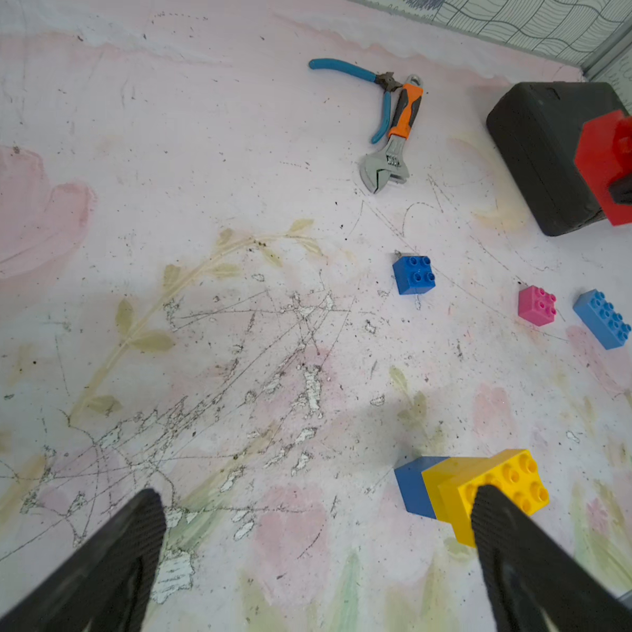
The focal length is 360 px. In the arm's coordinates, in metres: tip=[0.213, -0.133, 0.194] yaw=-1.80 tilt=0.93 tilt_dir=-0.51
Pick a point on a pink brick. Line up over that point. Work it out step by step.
Pink brick: at (537, 310)
Where the gripper would land: (232, 486)
Gap right in the image ≈ 0.315 m
Gap up in the image ≈ 0.161 m
Image right, in the arm's axes = (cos(yaw), sin(yaw)) = (cos(-1.80), sin(-1.80)) = (-0.227, -0.974)
Image up, in the arm's axes = (-sin(yaw), cos(yaw)) = (0.974, -0.227)
Move = gap right × image right + gap up × image up = 0.315 × (-0.227, -0.974) + 0.161 × (0.974, -0.227) = (0.085, -0.343) m
Goal = tip + move = (0.213, -0.133) + (0.085, -0.343) = (0.298, -0.476) m
Distance to move = √(0.085² + (-0.343)²) = 0.353 m
Lined up before the move (within 0.02 m)? 0.353 ≥ 0.02, so no
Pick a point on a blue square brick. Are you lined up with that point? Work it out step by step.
Blue square brick: at (415, 277)
Where the gripper would land: (232, 486)
Gap right in the image ≈ 0.156 m
Gap up in the image ≈ 0.170 m
Image right, in the arm's axes = (cos(yaw), sin(yaw)) = (cos(-1.80), sin(-1.80)) = (-0.227, -0.974)
Image up, in the arm's axes = (-sin(yaw), cos(yaw)) = (0.974, -0.227)
Move = gap right × image right + gap up × image up = 0.156 × (-0.227, -0.974) + 0.170 × (0.974, -0.227) = (0.130, -0.191) m
Goal = tip + move = (0.213, -0.133) + (0.130, -0.191) = (0.343, -0.324) m
Distance to move = √(0.130² + (-0.191)²) = 0.231 m
Lined up (within 0.02 m)? 0.231 ≥ 0.02, so no
